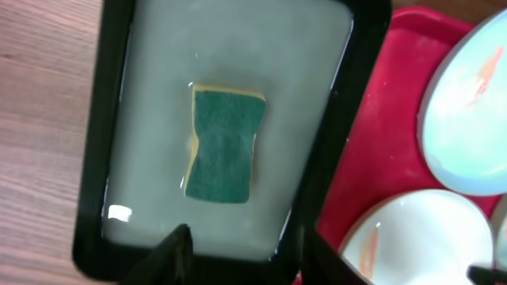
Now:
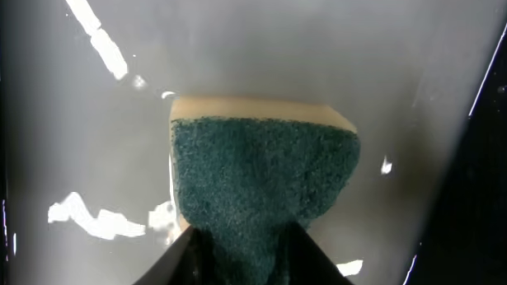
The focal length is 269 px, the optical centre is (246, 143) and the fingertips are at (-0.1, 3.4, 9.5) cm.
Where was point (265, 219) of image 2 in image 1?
[227, 133]
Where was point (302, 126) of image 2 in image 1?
[243, 98]
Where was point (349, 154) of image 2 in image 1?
[261, 108]
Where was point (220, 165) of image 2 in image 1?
[212, 112]
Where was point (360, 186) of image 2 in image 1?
[273, 127]
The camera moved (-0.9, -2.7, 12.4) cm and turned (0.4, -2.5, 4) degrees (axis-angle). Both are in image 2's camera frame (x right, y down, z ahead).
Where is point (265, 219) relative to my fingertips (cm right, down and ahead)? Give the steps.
Match in image 1: (227, 133)
Lens distortion: small
With the camera's turn undone = (227, 133) rotated by (-0.4, 2.5, -4) degrees = (238, 136)
Shift in y = 136 - 219 = -83 px
Pixels from centre = 136 - 143 = -7 px
Depth = (focal length · move down - pixels from centre · move ahead) / shift = (269 · (-2.7) - (-7) · 12.4) / (-83) = (-726.3 - (-86.8)) / (-83) = -639.5 / (-83) = 7.7 cm
Right of the camera = (x - centre x) · depth / focal length = (265 - 246) · 7.7 / 269 = 0.5 cm
Down from the camera = (y - centre y) · depth / focal length = (219 - 143) · 7.7 / 269 = 2.2 cm
From the fingertips = (right, down, depth) - fingertips = (0.5, 2.2, 7.7) - (-0.1, 3.4, 9.5) = (0.6, -1.2, -1.8) cm
Between the fingers? no
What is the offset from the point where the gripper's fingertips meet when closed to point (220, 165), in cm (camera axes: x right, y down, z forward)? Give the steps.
Match in image 1: (212, 112)
Lens distortion: small
With the camera's turn undone = (212, 112) rotated by (-0.4, 2.5, -4) degrees = (222, 116)
Shift in y = 116 - 165 = -49 px
Pixels from centre = 116 - 143 = -27 px
Depth = (focal length · move down - pixels from centre · move ahead) / shift = (269 · (-2.7) - (-27) · 12.4) / (-49) = (-726.3 - (-334.8)) / (-49) = -391.5 / (-49) = 8.0 cm
Right of the camera = (x - centre x) · depth / focal length = (220 - 246) · 8.0 / 269 = -0.8 cm
Down from the camera = (y - centre y) · depth / focal length = (165 - 143) · 8.0 / 269 = 0.7 cm
From the fingertips = (right, down, depth) - fingertips = (-0.8, 0.7, 8.0) - (-0.1, 3.4, 9.5) = (-0.7, -2.7, -1.5) cm
Between the fingers? no
